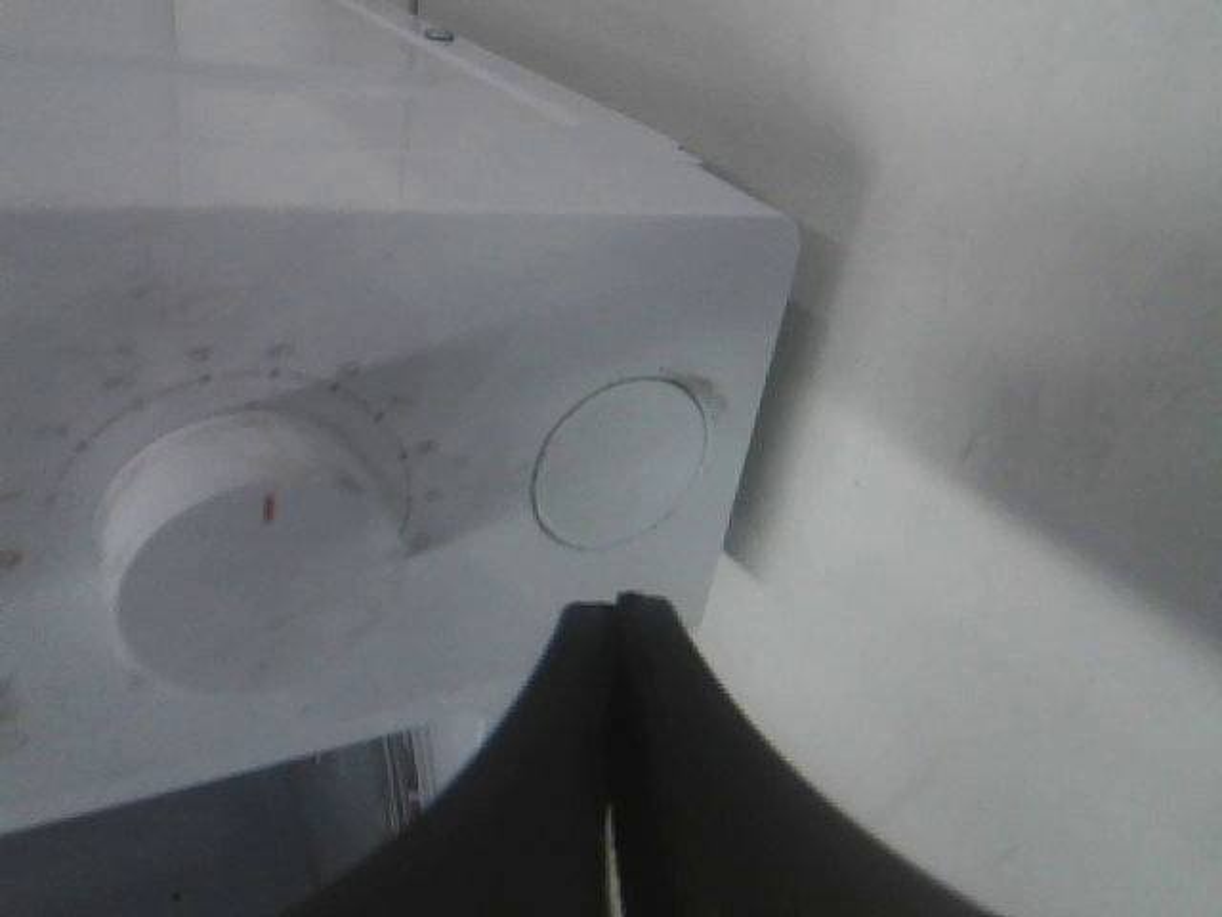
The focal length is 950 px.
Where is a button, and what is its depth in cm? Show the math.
Location: (615, 465)
Edge pixels: (542, 529), (694, 398)
Size in the image = √((694 - 542)² + (529 - 398)²) = 201 px
Real size ≈ 3.4 cm
Distance = focal length × real size / size in the image = 950 × 3.4 / 201 = 16.1 cm
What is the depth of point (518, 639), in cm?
17.3
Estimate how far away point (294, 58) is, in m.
0.203
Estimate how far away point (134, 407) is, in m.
0.119
